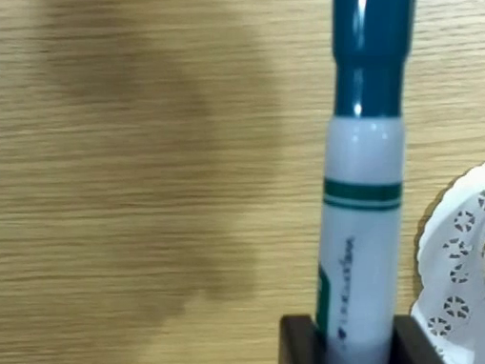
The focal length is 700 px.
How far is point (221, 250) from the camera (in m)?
0.40
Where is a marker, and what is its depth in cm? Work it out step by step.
Location: (364, 328)
Edge pixels: (323, 195), (400, 199)
Size in the image = √((400 − 323)² + (199 − 195)²) = 77 px
Physical size ≈ 1.6 cm
Distance = focal length × physical size ÷ size in the image = 700 × 1.6 ÷ 77 = 14.5 cm
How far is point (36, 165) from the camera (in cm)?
38.4
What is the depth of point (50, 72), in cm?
36.5
